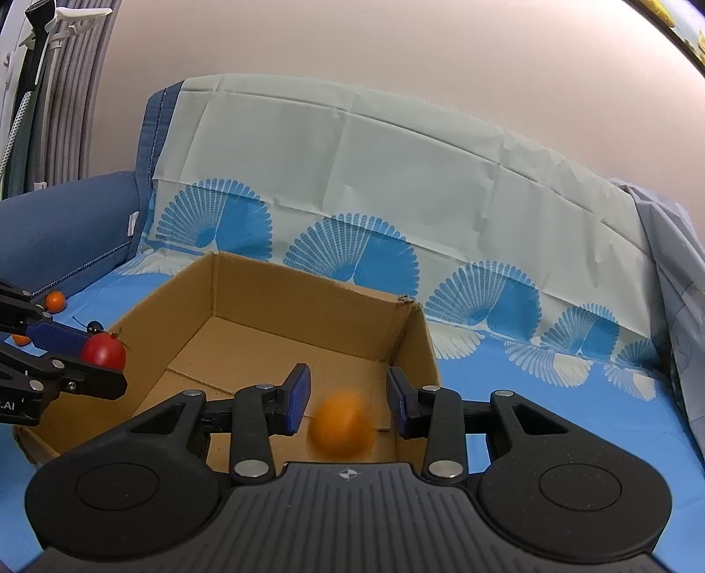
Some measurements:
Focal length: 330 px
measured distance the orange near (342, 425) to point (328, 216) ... 538 mm
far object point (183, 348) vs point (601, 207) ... point (601, 207)
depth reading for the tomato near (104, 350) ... 149 mm
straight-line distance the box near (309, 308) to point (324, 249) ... 239 mm
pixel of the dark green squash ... not visible
